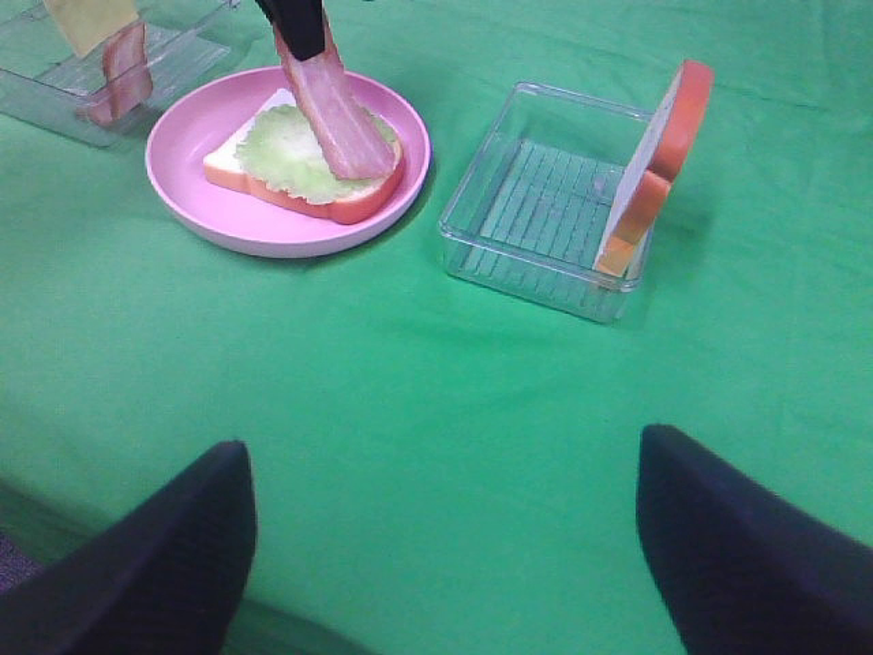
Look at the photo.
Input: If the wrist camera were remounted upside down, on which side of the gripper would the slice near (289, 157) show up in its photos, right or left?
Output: right
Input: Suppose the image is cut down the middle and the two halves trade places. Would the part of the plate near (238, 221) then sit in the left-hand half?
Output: no
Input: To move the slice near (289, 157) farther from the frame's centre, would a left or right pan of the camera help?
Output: right
